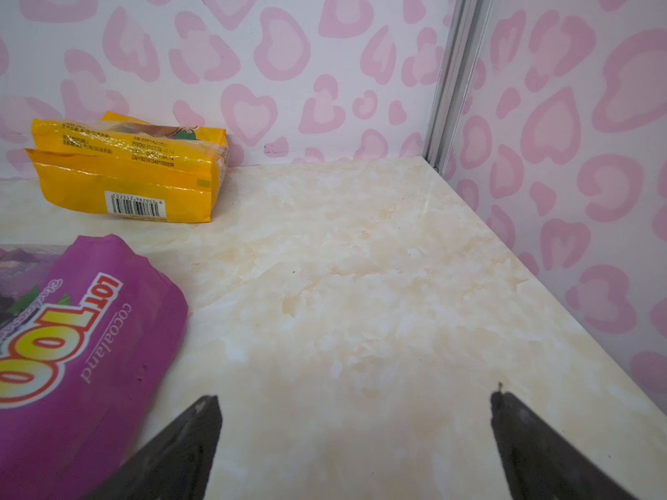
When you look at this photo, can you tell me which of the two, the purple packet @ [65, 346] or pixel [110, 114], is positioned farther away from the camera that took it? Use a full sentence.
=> From the camera's viewpoint, the farther of the purple packet @ [65, 346] and pixel [110, 114] is pixel [110, 114].
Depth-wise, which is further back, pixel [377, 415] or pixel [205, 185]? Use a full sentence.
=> Comparing how far pixel [377, 415] and pixel [205, 185] are from the camera, the farther is pixel [205, 185].
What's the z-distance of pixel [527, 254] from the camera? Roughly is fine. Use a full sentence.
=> Measured from the camera, pixel [527, 254] is 34 centimeters away.
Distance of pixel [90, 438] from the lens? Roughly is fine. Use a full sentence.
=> Pixel [90, 438] lies at roughly 14 centimeters from the camera.
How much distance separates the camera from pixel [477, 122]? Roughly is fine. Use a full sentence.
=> Relative to the camera, pixel [477, 122] sits at a depth of 40 centimeters.
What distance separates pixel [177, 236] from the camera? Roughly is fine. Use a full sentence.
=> The distance from the camera to pixel [177, 236] is 30 centimeters.
